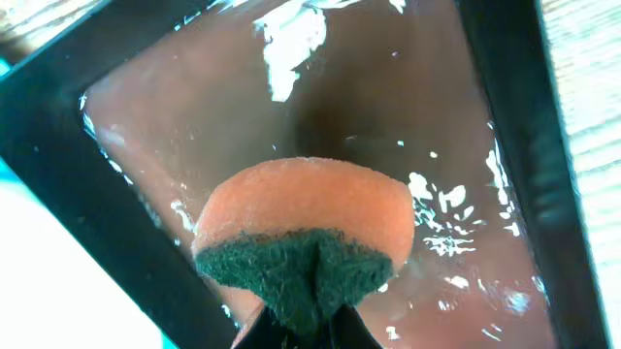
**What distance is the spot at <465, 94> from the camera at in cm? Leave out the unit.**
13.0

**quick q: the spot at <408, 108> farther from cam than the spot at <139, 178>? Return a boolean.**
False

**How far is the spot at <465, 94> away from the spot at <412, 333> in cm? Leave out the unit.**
14.4

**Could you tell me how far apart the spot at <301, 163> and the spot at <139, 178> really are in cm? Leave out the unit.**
11.8

